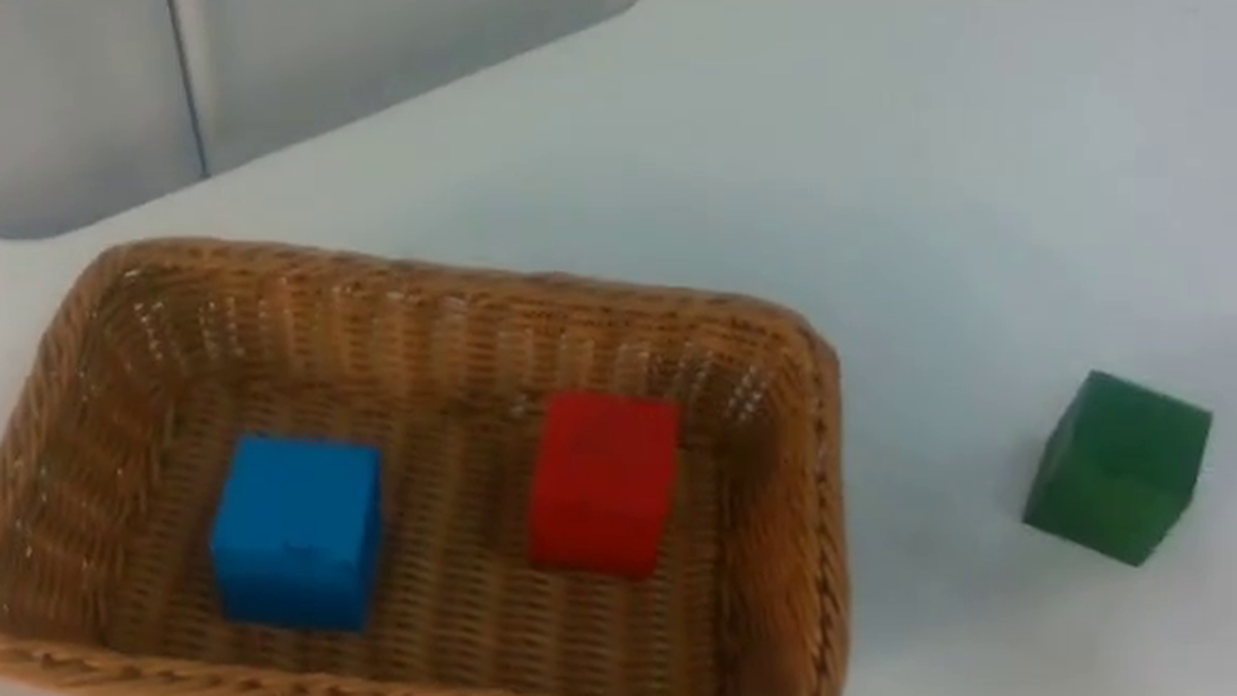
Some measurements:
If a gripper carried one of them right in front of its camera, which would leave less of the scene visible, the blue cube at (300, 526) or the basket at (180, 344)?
the basket
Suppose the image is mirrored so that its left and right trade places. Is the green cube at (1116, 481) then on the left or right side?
left
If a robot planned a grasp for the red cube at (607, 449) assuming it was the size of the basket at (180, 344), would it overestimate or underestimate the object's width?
overestimate
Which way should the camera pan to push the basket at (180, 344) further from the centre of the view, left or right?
right
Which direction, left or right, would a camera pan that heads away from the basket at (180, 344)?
right
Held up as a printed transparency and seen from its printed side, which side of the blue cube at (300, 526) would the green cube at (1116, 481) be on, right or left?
right
